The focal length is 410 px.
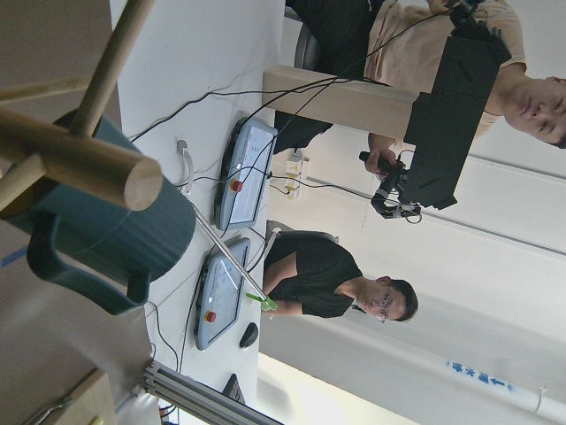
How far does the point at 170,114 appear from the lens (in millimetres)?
797

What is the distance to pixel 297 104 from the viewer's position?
108.5cm

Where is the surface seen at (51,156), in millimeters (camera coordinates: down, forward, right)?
(-26, 185, -105)

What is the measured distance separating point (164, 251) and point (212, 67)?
2.284 feet

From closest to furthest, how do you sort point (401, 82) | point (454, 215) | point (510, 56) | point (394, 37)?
point (510, 56), point (394, 37), point (401, 82), point (454, 215)

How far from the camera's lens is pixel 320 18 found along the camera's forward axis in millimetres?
1284

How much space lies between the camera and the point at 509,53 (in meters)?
0.835

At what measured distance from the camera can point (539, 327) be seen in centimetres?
254.4

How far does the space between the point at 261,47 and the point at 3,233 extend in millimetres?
782

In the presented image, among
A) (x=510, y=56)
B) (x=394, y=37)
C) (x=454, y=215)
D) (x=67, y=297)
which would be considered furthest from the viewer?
(x=454, y=215)

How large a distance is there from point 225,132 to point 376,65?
684 mm

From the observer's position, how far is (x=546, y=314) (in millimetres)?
2488

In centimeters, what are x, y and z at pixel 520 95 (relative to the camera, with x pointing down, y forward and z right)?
(-35.9, 123.0, 71.1)

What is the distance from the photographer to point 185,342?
44.78 inches

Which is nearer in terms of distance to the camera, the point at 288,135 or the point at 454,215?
the point at 288,135

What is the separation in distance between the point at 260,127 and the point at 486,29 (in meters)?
0.567

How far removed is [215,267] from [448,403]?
2.133 metres

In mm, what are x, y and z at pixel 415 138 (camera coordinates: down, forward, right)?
(-184, 991, 317)

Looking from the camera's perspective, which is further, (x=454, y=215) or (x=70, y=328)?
(x=454, y=215)

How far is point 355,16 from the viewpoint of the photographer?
1318 mm

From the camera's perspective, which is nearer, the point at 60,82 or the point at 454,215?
the point at 60,82

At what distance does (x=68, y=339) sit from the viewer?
58.0 cm

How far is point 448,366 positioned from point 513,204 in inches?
42.47
